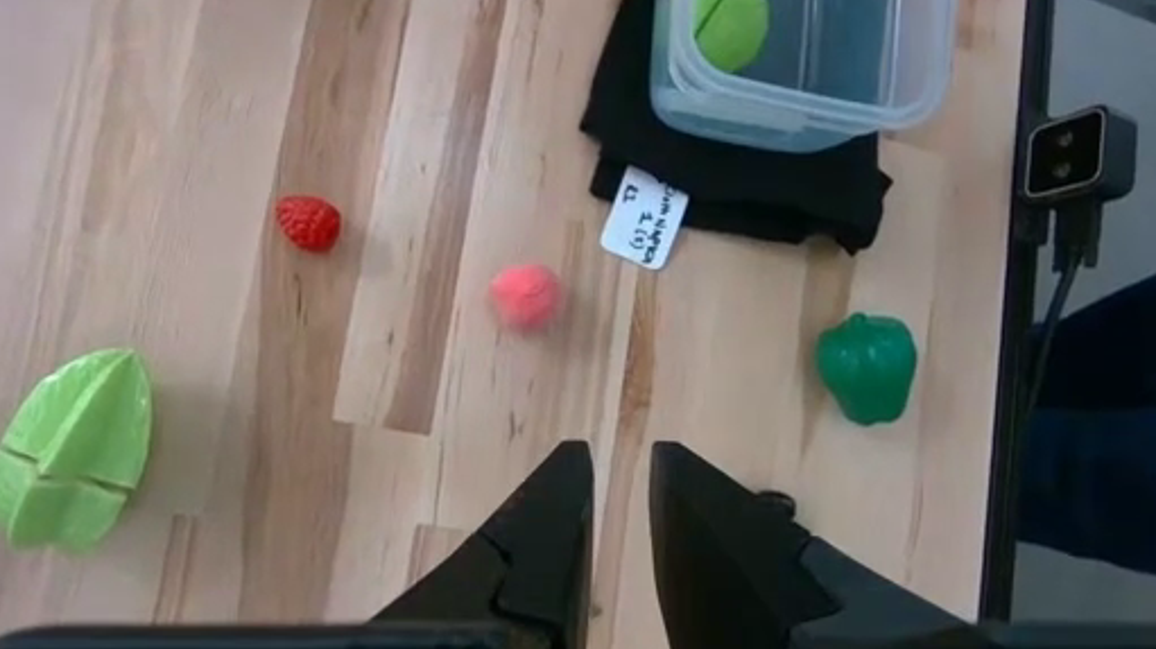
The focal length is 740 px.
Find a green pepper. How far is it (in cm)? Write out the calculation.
Position in the image: (865, 347)
Endpoints: (867, 315), (867, 423)
Size in the image = 423 − 315 = 108 px
True size ≈ 5.5 cm
Distance from the camera = focal length × true size ÷ size in the image = 740 × 5.5 ÷ 108 = 37.7 cm
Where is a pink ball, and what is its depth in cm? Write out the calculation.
Position in the image: (528, 286)
Endpoints: (492, 298), (559, 298)
Size in the image = 559 − 492 = 67 px
True size ≈ 3.1 cm
Distance from the camera = focal length × true size ÷ size in the image = 740 × 3.1 ÷ 67 = 34.2 cm
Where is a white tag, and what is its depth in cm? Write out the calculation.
Position in the image: (643, 222)
Endpoints: (628, 257), (660, 183)
Size in the image = √((660 − 628)² + (257 − 183)²) = 81 px
True size ≈ 4.1 cm
Distance from the camera = focal length × true size ÷ size in the image = 740 × 4.1 ÷ 81 = 37.5 cm
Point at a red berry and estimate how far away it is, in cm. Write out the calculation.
Position in the image: (306, 213)
Endpoints: (279, 223), (340, 223)
Size in the image = 340 − 279 = 61 px
True size ≈ 2.5 cm
Distance from the camera = focal length × true size ÷ size in the image = 740 × 2.5 ÷ 61 = 30.3 cm
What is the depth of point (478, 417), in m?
0.344
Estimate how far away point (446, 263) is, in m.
0.345
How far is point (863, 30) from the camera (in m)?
0.366
